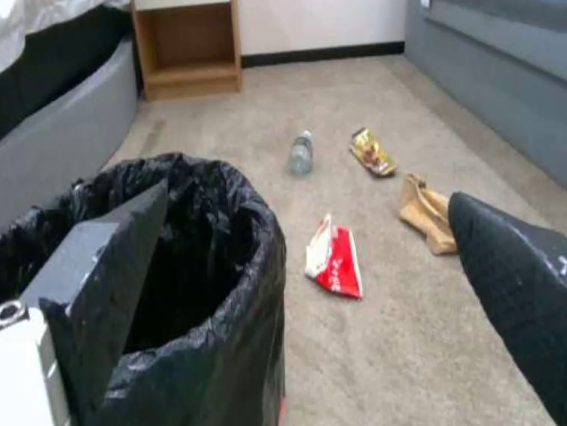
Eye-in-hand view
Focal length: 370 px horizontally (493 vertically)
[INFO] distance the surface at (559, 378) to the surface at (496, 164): 40.8 in
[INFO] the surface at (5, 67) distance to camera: 26.9 in
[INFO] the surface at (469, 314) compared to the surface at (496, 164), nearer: The surface at (469, 314)
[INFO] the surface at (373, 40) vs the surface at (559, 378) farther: The surface at (373, 40)
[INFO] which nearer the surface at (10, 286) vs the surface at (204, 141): The surface at (10, 286)
